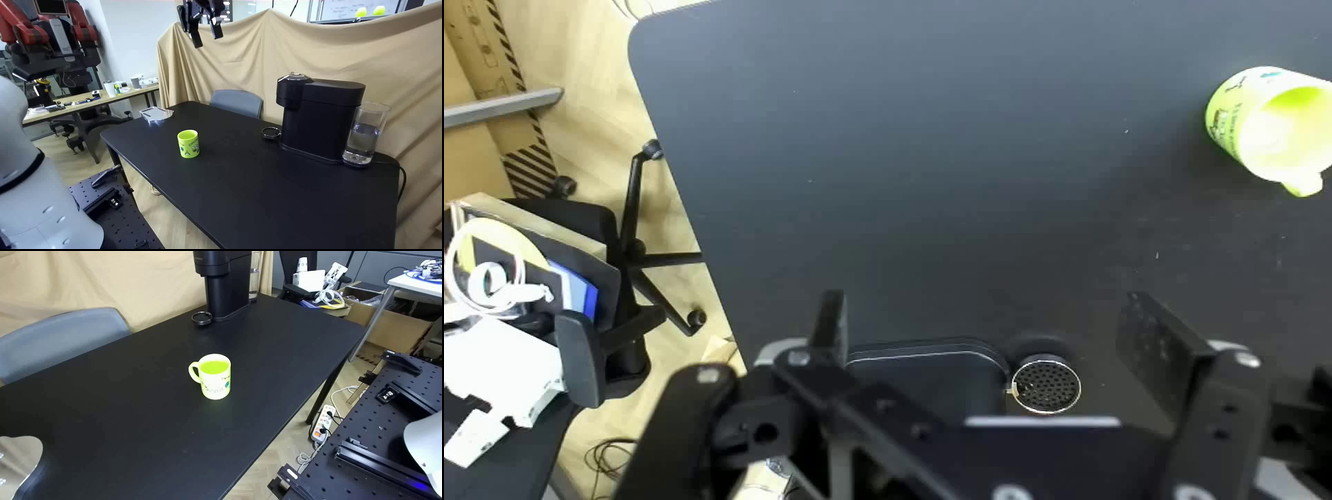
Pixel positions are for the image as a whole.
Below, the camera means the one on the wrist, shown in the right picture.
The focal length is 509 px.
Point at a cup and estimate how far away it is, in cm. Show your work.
Position in the image: (1235, 118)
Opposite edges: (1257, 176), (1289, 70)
Span in pixels = sqrt((1289 - 1257)^2 + (176 - 70)^2) = 111 px
Physical span: about 9.5 cm
Distance from the camera = focal length * physical span / span in pixels = 509 * 9.5 / 111 = 43.6 cm
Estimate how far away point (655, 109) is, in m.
0.66
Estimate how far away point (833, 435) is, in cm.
9.4
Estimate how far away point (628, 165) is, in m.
1.70
